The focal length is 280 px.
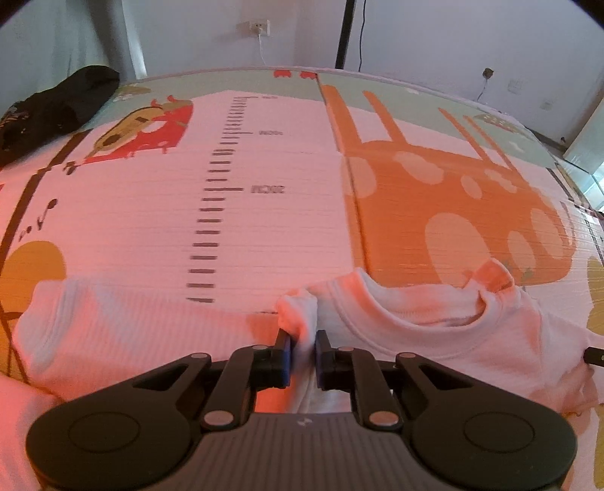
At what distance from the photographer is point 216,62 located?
1086 mm

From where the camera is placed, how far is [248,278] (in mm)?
197

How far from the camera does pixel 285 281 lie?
7.84 inches

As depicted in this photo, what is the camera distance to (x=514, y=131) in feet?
1.522

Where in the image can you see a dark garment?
(53, 109)

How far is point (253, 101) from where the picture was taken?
0.347m

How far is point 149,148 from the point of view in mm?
267

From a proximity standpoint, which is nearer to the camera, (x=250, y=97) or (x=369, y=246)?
(x=369, y=246)

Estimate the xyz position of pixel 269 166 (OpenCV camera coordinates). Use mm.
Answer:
(-31, -93, 251)

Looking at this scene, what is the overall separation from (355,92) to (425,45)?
1.227 metres

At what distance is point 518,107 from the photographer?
1.324m

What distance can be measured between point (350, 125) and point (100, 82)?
46.2 centimetres

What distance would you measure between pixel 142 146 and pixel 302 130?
191mm

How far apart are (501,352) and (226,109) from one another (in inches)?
16.00

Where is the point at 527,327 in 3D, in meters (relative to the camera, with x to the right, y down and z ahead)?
(0.183, 0.049, 0.173)

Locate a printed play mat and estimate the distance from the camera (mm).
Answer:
(271,226), 218 mm

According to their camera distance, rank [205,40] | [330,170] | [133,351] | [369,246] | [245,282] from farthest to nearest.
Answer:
[205,40], [330,170], [369,246], [245,282], [133,351]

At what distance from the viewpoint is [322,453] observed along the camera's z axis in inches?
1.91

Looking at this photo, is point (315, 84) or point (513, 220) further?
point (315, 84)

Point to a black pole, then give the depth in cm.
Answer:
(345, 34), 87.2 cm
